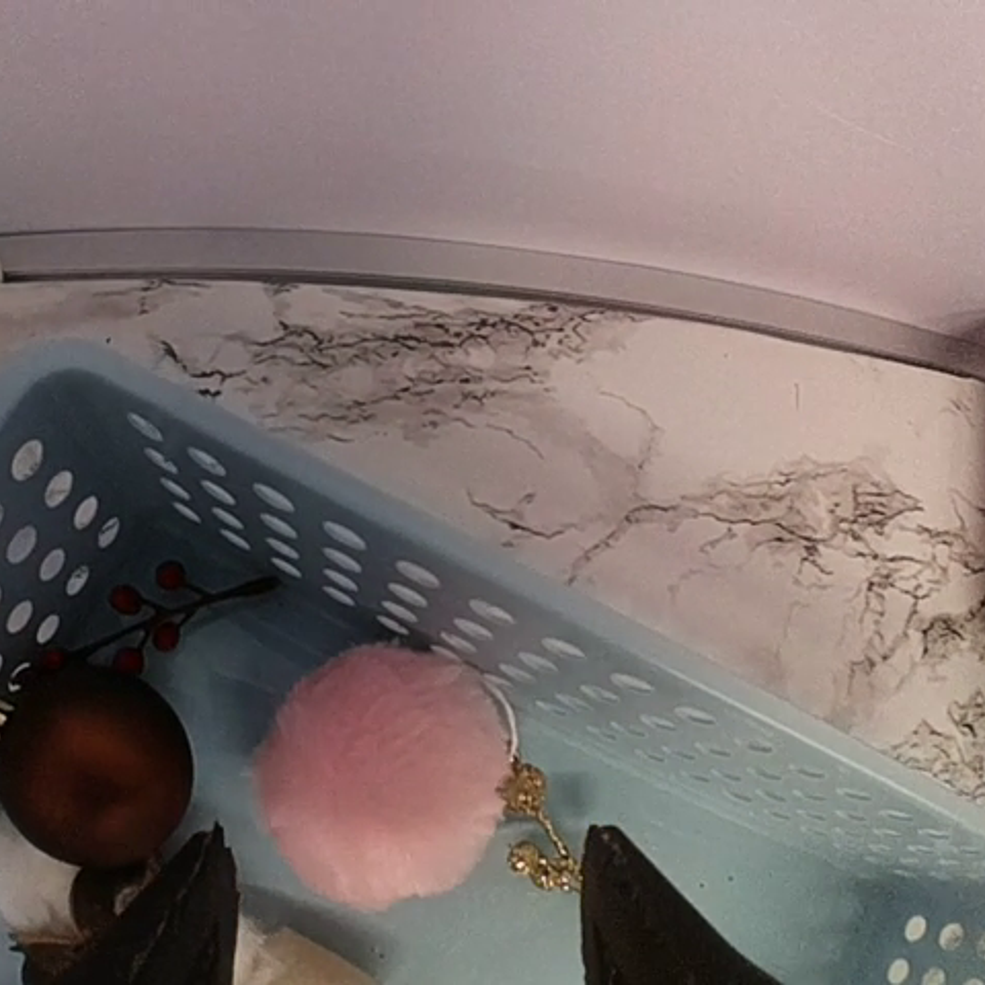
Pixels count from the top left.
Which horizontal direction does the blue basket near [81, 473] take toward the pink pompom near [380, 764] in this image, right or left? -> Right.
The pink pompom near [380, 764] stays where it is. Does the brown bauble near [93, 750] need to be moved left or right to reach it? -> Right.
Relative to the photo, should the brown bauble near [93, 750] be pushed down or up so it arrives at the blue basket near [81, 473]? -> Up.
